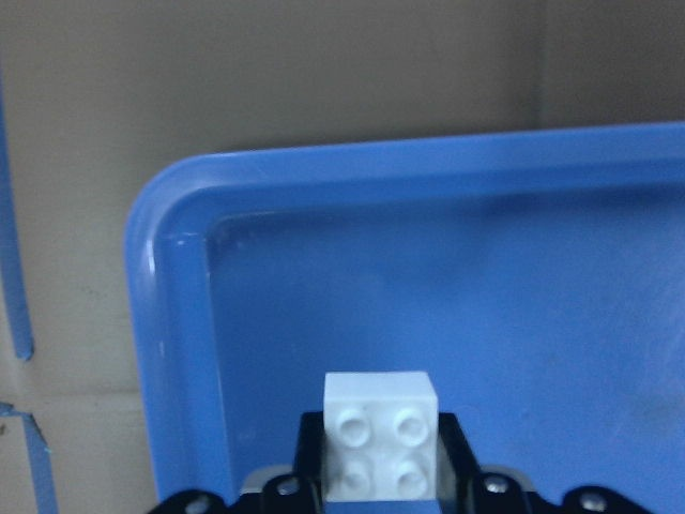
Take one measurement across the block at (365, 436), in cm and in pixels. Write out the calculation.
Physical span ~ 3.0 cm
Edges: (326, 436), (436, 436)
Apparent span = 436 - 326 = 110 px
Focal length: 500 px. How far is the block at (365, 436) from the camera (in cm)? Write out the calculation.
Distance = focal length * physical span / apparent span = 500 * 3.0 / 110 = 13.6 cm
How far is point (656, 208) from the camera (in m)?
0.23
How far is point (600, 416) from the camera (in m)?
0.25
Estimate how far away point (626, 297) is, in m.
0.24
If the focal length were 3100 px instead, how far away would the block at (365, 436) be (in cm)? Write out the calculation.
Distance = focal length * physical span / apparent span = 3100 * 3.0 / 110 = 84.5 cm
